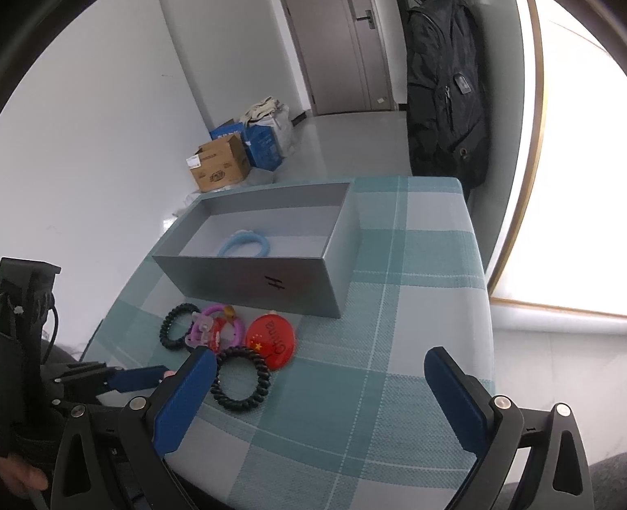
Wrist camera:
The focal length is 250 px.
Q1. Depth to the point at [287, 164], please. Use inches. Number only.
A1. 60.4

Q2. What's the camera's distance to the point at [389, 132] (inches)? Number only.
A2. 64.7

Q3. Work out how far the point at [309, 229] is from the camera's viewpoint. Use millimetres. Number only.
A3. 261

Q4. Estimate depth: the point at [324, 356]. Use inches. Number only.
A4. 6.6

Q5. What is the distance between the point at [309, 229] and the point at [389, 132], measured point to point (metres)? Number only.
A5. 1.735

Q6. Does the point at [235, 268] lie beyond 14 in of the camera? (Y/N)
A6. N

